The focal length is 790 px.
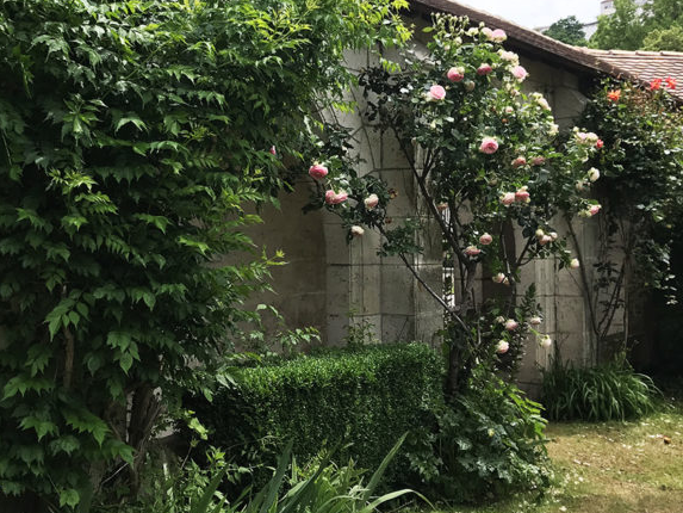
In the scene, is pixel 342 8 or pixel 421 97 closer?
pixel 342 8

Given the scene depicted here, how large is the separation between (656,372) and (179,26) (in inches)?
327

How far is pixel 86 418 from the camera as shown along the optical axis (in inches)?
132

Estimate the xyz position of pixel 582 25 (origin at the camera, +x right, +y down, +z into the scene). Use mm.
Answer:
(14262, -13748, 47705)

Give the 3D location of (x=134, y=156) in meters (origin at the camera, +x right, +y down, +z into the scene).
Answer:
(-0.91, -0.44, 3.41)

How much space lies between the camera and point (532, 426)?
5669mm

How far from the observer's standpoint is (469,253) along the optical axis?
5914 millimetres

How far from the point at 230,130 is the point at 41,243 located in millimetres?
1091

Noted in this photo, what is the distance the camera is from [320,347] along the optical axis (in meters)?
5.70

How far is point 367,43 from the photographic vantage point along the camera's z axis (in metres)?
4.57

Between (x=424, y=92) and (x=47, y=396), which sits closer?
(x=47, y=396)

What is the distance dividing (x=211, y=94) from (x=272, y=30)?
614mm

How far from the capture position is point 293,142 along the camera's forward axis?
4474 millimetres

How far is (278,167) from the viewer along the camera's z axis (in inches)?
178

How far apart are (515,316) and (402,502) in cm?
197

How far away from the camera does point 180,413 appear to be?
393 cm

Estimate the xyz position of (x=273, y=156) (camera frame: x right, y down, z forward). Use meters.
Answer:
(-0.35, -0.52, 4.07)

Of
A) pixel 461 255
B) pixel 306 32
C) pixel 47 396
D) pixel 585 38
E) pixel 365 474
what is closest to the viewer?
pixel 47 396

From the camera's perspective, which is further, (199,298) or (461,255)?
(461,255)

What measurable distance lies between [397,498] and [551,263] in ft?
13.7

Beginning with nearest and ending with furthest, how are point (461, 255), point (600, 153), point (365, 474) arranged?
point (365, 474), point (461, 255), point (600, 153)

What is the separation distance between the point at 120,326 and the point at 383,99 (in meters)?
3.19

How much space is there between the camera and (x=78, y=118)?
3.13 meters
